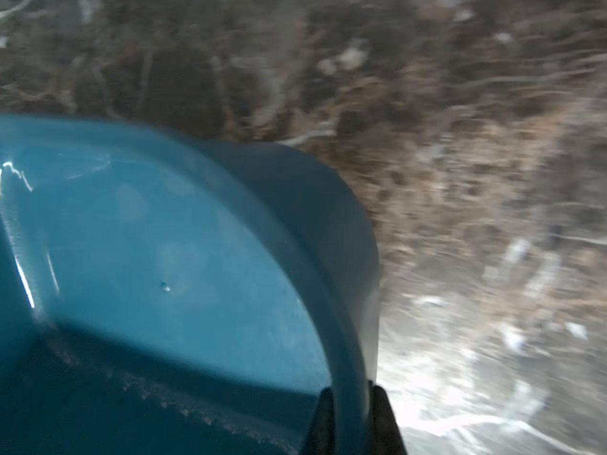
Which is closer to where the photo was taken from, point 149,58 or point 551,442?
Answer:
Point 551,442.
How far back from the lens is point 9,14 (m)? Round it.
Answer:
0.25 meters.
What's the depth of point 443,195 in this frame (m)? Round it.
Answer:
0.16 meters.
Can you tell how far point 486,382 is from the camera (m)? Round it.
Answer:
0.17 meters.
